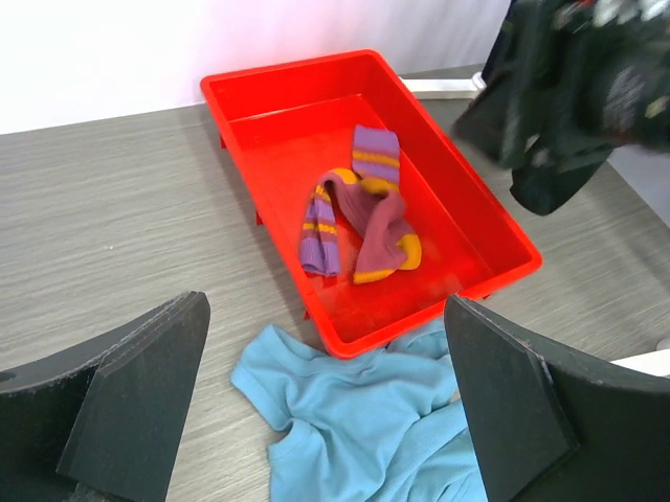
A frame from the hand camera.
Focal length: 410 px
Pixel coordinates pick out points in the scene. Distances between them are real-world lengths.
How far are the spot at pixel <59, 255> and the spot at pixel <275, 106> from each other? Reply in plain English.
Roughly 37.2 centimeters in a straight line.
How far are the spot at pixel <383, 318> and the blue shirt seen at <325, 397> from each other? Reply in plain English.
Roughly 12.7 centimeters in a straight line.
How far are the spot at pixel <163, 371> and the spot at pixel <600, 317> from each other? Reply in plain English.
Roughly 61.3 centimeters in a straight line.
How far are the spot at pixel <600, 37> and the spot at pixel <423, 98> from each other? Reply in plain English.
Roughly 54.5 centimeters in a straight line.
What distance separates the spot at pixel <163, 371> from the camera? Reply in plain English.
Somewhere near 10.9 centimeters.
